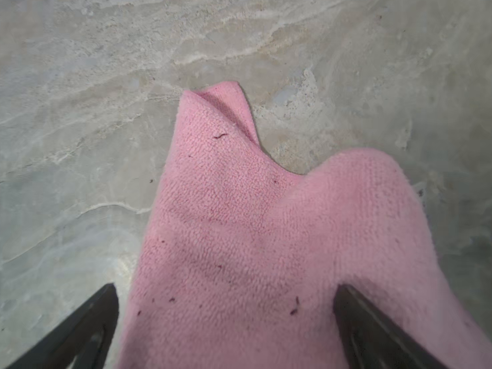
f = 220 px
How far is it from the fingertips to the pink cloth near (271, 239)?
approx. 4.4 centimetres

